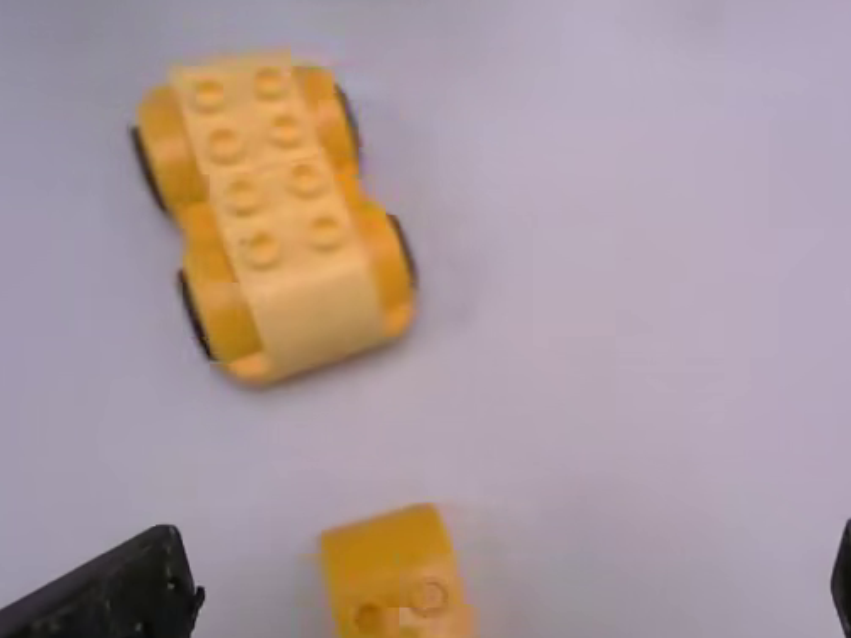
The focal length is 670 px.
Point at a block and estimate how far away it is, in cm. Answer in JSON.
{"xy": [403, 615], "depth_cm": 15.6}
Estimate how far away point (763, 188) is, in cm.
25.8
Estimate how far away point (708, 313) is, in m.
0.23
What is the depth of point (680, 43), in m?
0.28
